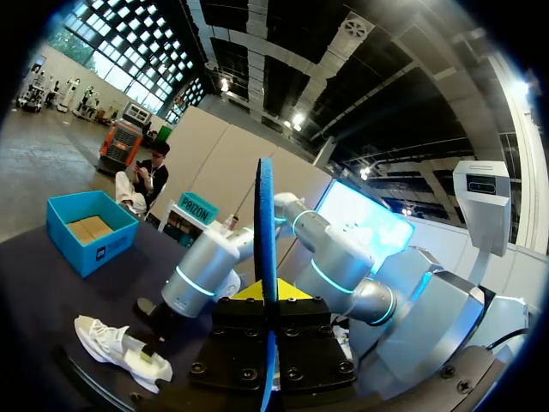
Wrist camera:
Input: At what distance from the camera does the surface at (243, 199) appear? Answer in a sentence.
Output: The range from the camera to the surface at (243, 199) is 2.24 metres.
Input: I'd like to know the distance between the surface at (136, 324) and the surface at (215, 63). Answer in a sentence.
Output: Taking depth into account, the surface at (136, 324) and the surface at (215, 63) are 7.84 metres apart.
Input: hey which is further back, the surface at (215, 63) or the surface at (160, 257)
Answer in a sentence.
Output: Measured from the camera, the farther of the surface at (215, 63) and the surface at (160, 257) is the surface at (215, 63).
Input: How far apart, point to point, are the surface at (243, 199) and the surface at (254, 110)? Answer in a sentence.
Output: The actual distance between the surface at (243, 199) and the surface at (254, 110) is close to 6.11 metres.
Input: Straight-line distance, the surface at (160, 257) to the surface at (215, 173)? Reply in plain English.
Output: Straight-line distance, the surface at (160, 257) to the surface at (215, 173): 1.68 metres.
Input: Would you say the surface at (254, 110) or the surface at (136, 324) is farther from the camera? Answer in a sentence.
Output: Out of the surface at (254, 110) and the surface at (136, 324), the one further from the camera is the surface at (254, 110).
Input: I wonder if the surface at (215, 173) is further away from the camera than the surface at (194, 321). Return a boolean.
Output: true
